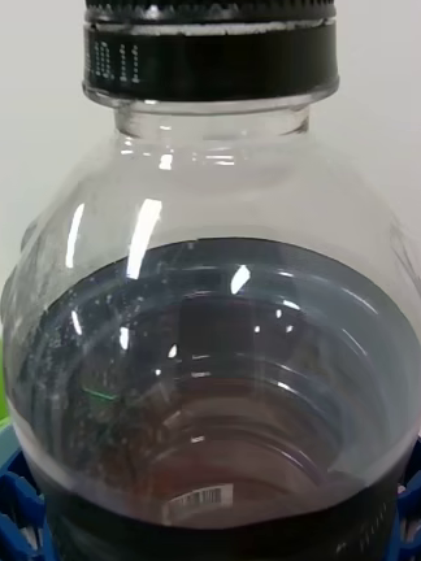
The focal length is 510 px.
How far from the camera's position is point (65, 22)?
40.9 centimetres

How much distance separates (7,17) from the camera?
425 millimetres

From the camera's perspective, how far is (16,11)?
0.418 metres

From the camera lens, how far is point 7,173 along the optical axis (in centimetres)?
51.0

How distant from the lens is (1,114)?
477 mm
